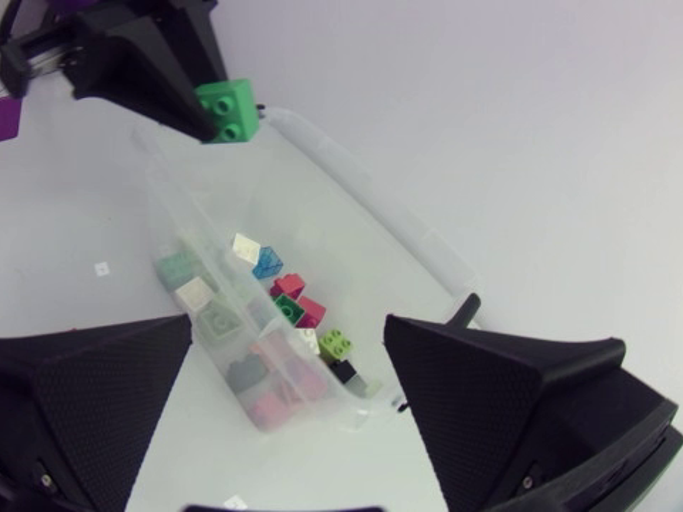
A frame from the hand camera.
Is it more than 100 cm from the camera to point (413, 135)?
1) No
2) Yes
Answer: 1
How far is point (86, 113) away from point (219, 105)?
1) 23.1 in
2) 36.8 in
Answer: 1
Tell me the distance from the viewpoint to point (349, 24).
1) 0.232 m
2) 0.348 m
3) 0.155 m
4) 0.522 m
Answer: 4
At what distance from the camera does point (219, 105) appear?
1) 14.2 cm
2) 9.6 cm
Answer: 1
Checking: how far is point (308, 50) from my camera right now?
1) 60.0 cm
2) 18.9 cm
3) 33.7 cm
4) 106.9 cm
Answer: 1
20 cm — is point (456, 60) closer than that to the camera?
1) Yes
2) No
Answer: 2
